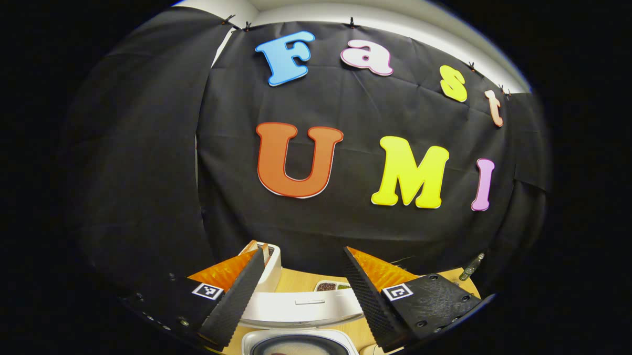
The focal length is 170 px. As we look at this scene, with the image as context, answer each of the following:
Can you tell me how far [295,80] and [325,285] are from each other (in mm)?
855

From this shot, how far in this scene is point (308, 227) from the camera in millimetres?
587

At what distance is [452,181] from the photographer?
524 millimetres

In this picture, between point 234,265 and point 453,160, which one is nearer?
point 234,265

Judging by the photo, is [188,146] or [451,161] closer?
[188,146]

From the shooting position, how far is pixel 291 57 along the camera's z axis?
50.1 cm

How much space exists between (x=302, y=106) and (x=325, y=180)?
311 mm

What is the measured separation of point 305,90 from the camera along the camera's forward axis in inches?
21.16

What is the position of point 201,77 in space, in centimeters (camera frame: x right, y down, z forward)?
(-43.5, -44.3, 41.7)

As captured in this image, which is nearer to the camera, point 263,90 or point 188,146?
point 188,146

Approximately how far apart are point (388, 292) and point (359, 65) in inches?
28.34

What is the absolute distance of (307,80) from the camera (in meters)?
0.529

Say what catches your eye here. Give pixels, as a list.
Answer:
- open cooker pot [300, 350]

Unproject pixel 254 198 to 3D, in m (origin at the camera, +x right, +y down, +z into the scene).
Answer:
(-0.225, 0.088, 0.582)

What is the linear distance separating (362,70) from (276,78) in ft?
1.087

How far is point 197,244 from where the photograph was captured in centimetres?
51.9

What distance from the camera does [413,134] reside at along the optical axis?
530 millimetres

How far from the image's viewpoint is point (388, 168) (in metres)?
0.557
